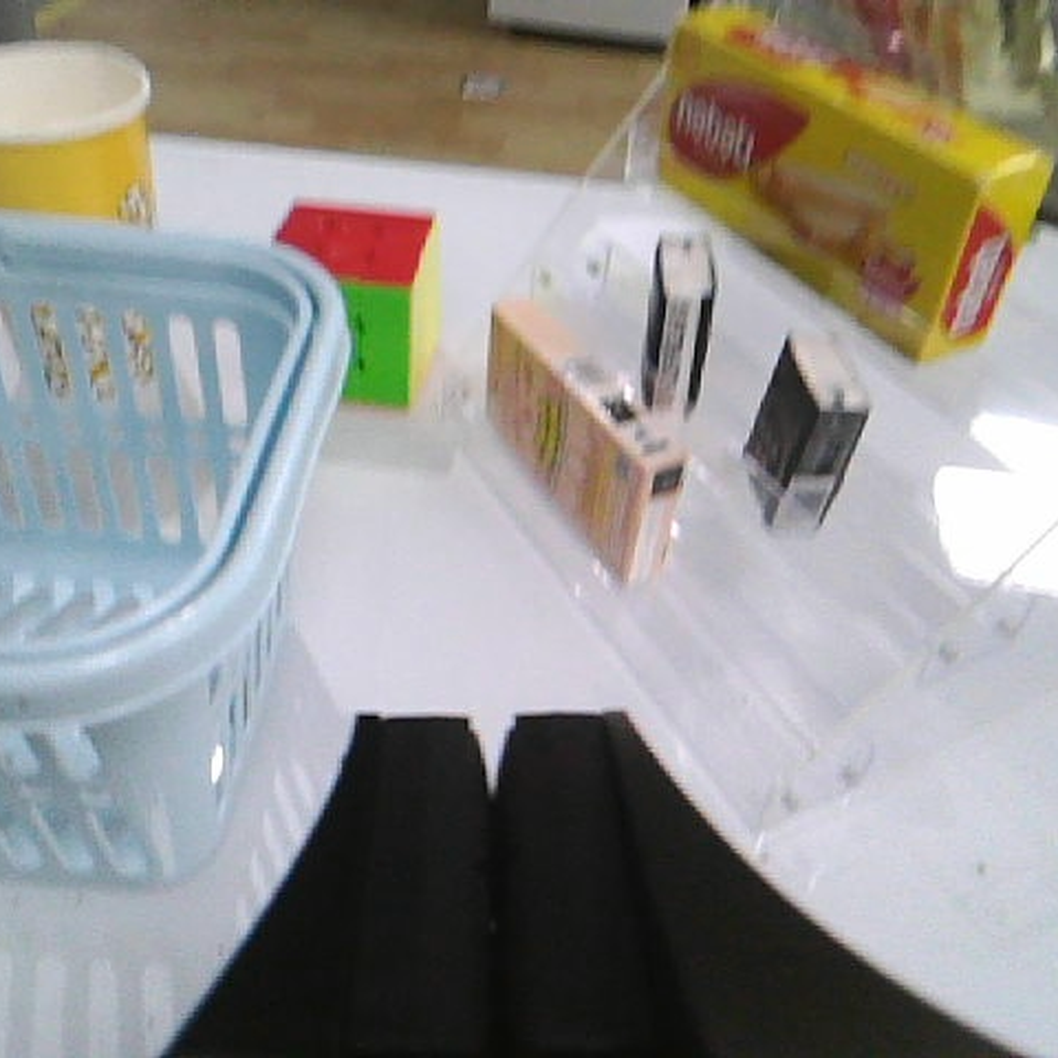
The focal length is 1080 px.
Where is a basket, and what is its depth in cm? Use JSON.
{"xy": [51, 424], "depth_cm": 48.1}
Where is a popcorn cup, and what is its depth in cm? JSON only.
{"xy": [36, 122], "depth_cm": 57.2}
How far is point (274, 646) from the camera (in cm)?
47.9
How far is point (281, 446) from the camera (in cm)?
33.5
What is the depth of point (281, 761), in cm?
46.6
